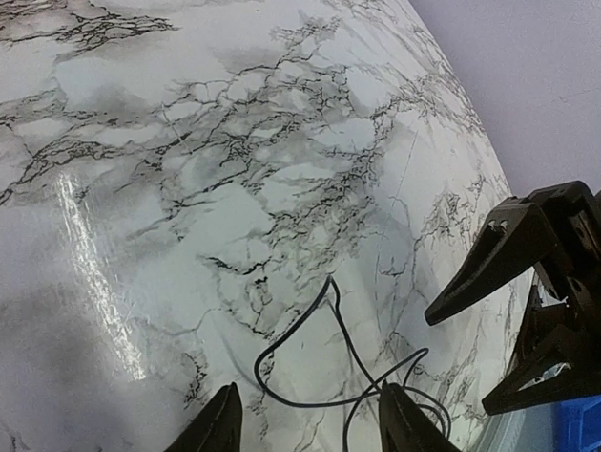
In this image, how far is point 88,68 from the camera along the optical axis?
0.377 ft

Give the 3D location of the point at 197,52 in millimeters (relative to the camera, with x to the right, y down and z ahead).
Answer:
(-58, -98, 158)

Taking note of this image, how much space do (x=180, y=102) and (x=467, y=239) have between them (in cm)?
29.2

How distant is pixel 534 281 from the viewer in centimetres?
47.4

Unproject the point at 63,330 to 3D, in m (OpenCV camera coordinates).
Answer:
(-0.082, 0.035, 0.086)

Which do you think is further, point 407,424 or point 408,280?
point 408,280

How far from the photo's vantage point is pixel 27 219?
0.287 ft

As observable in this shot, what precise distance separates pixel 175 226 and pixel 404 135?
22.7cm

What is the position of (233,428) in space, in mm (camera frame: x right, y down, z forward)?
(-20, 59, 80)

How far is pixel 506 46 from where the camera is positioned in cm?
47.8

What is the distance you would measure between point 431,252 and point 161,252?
0.672ft

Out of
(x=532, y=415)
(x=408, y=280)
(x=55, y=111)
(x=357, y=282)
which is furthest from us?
(x=532, y=415)

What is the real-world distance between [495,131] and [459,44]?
0.196 metres

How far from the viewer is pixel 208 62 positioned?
160 mm

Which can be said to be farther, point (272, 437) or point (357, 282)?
point (357, 282)

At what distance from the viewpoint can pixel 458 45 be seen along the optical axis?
0.539m

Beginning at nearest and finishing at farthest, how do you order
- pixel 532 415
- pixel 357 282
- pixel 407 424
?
1. pixel 407 424
2. pixel 357 282
3. pixel 532 415

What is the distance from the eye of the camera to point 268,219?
0.511 ft

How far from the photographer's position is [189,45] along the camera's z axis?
0.155m

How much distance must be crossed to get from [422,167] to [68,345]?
0.947 feet

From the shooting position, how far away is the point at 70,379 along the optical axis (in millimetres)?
82

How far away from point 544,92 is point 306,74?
1.782ft
